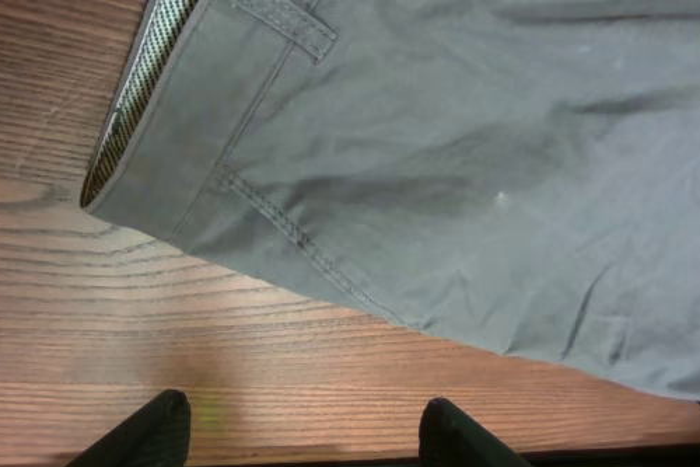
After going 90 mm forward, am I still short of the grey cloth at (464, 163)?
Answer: yes
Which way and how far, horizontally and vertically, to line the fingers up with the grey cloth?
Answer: Just 76 mm to the right and 14 mm up.
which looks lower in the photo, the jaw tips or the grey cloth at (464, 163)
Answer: In the photo, the jaw tips appear lower than the grey cloth at (464, 163).
